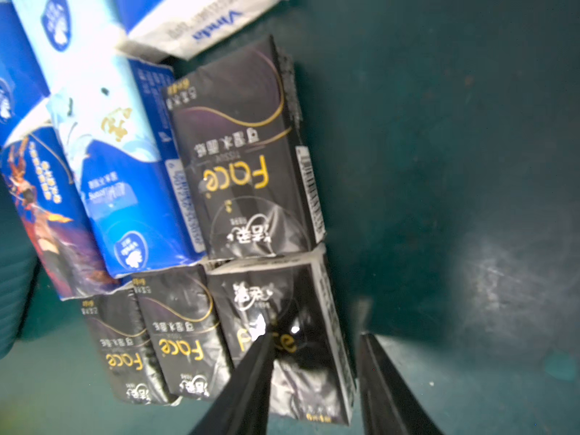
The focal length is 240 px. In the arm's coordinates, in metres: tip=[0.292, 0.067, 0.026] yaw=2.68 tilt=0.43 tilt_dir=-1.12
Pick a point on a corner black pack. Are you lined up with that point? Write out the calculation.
Corner black pack: pixel (307, 376)
Spot straight below the gripper: (304, 354)
Error right in the picture ≈ 0.002 m
Error up in the picture ≈ -0.006 m
Picture right, in the arm's axes = (cos(yaw), sin(yaw)) = (cos(2.68), sin(2.68)) = (-0.895, 0.445)
Picture up, in the arm's axes = (-sin(yaw), cos(yaw)) = (-0.445, -0.895)
Move = error right × picture right + error up × picture up = 0.002 × (-0.895, 0.445) + (-0.006) × (-0.445, -0.895) = (0.001, 0.006) m
New position = tip + move = (0.292, 0.067) + (0.001, 0.006) = (0.293, 0.073) m
Distance to move = √(0.001² + 0.006²) = 0.006 m
Lined up (within 0.02 m)? 0.006 < 0.02, so yes
